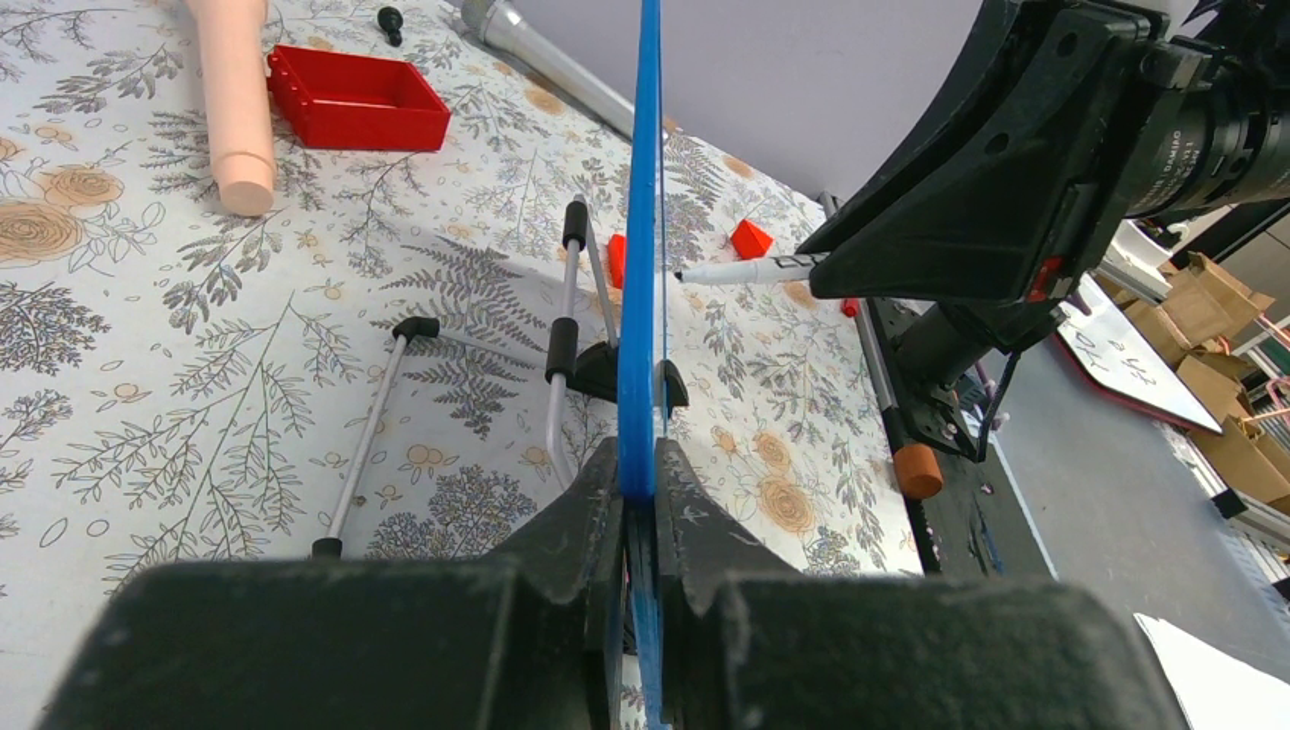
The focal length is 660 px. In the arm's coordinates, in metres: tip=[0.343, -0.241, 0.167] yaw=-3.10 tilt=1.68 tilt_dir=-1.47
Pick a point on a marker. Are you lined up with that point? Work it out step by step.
Marker: pixel (767, 269)
Where the gripper would land if it went straight down: (459, 695)
Error right in the image ≈ 0.056 m
Error up in the image ≈ 0.117 m
Image right, in the arm's axes = (cos(yaw), sin(yaw)) = (cos(-3.10), sin(-3.10)) = (-0.999, -0.042)
Image up, in the arm's axes = (-sin(yaw), cos(yaw)) = (0.042, -0.999)
Move = error right * image right + error up * image up = 0.056 * (-0.999, -0.042) + 0.117 * (0.042, -0.999) = (-0.051, -0.119) m
New position = tip + move = (0.343, -0.241) + (-0.051, -0.119) = (0.292, -0.360) m
Length of the move = sqrt((-0.051)^2 + (-0.119)^2) = 0.129 m
Lined up (within 0.02 m)? 0.129 >= 0.02, so no
